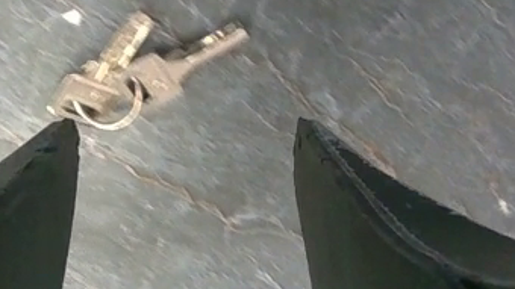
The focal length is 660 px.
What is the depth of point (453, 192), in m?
0.207
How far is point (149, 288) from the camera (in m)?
0.223
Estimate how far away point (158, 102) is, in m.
0.197
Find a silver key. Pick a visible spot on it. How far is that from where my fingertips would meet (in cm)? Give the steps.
Where the fingertips would meet: pixel (185, 133), depth ≈ 14.9 cm
Silver key: pixel (159, 71), depth ≈ 19.2 cm
Ahead = object depth - fingertip depth = 19.2 - 14.9 = 4.3 cm
Right of the fingertips ≈ -0.8 cm
Down from the fingertips ≈ -1.3 cm
Total distance = √(ahead² + right² + down²) = √(4.3² + (-0.8)² + (-1.3)²) = 4.6 cm
